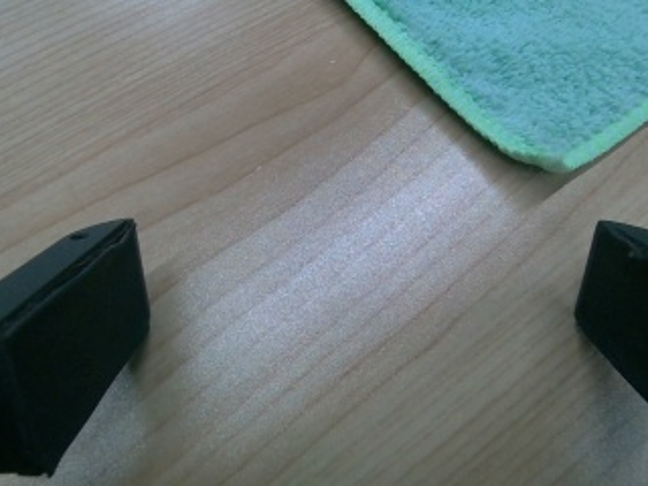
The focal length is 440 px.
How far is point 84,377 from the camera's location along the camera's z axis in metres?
0.067

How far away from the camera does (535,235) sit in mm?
102

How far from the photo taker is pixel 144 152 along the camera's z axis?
4.39 inches

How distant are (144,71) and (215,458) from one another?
0.101 meters

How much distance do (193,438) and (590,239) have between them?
0.098 meters

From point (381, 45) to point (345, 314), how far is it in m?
0.079

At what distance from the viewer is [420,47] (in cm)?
12.4

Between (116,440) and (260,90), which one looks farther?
(260,90)

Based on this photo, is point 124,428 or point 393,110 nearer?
point 124,428

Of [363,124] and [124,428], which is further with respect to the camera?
[363,124]

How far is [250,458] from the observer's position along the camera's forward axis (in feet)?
0.278

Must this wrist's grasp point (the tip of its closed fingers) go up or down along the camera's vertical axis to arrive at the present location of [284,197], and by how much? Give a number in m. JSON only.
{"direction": "up", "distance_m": 0.017}

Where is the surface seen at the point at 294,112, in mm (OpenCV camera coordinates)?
(-8, -35, 116)

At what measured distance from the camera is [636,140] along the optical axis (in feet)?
0.368

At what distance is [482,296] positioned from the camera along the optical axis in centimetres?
9.7

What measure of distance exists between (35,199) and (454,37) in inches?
4.73

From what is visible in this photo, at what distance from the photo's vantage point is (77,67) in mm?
122

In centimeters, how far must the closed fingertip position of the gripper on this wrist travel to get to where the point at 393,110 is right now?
4.2

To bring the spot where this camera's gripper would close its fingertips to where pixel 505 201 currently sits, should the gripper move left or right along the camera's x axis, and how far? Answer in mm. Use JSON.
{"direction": "right", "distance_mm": 31}

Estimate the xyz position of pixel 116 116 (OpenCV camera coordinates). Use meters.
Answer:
(-0.055, -0.033, 0.116)

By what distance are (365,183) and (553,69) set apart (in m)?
0.066

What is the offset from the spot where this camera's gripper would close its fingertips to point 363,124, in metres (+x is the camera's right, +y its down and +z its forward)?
(-0.002, -0.037, 0.002)

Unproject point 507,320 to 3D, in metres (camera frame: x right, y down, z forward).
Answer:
(0.040, 0.017, 0.095)

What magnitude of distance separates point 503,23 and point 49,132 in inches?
5.13

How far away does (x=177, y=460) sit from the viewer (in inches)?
3.34
